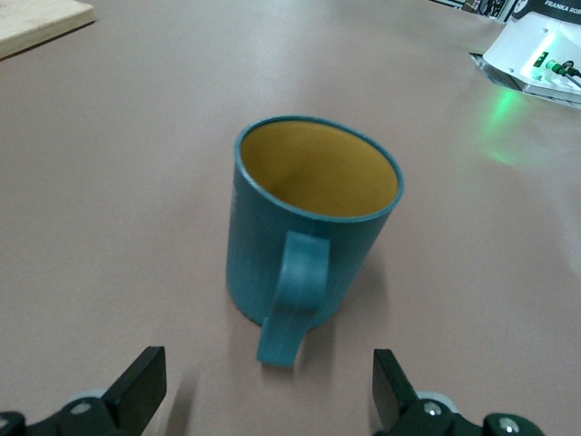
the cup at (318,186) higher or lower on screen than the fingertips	higher
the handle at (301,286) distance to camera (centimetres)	13.1
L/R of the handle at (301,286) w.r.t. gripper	right
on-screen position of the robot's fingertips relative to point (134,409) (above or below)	above
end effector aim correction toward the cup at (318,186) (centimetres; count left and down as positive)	(-2.5, -7.9)
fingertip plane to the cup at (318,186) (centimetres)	5.8
